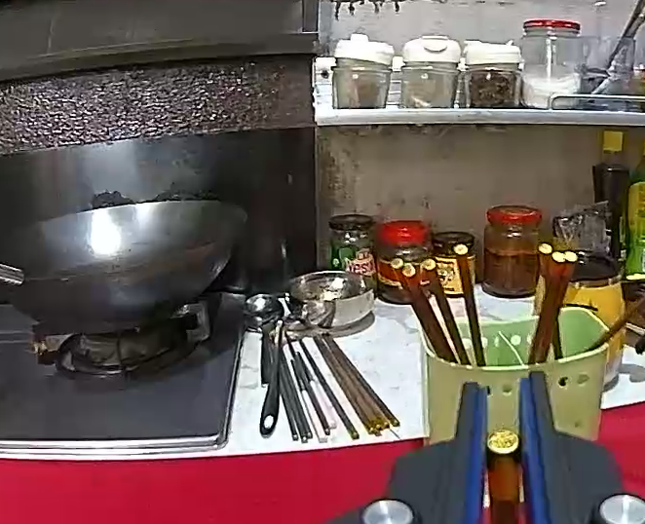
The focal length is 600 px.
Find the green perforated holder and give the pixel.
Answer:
(514, 379)

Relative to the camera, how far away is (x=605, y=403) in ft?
1.815

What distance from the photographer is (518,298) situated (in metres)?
0.870

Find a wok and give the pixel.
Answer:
(128, 257)

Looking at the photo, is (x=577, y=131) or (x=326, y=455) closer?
(x=326, y=455)

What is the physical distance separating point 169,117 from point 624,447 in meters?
0.741

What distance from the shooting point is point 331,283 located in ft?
2.747

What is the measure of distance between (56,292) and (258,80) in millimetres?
445

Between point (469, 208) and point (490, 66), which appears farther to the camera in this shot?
point (469, 208)

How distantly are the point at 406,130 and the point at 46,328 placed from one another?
0.578 meters

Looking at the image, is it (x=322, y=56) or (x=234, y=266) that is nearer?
(x=322, y=56)

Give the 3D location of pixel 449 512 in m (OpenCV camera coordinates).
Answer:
(0.017, 0.037, 0.082)

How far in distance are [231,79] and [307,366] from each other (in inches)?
16.94

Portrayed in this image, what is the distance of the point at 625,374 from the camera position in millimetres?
606

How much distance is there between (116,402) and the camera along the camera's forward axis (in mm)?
615

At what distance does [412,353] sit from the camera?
0.722 meters

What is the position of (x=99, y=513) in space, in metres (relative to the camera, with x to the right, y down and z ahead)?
(-0.197, 0.202, 0.447)

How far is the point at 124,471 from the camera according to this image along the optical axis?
50.4 cm

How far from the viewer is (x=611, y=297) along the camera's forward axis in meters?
0.548
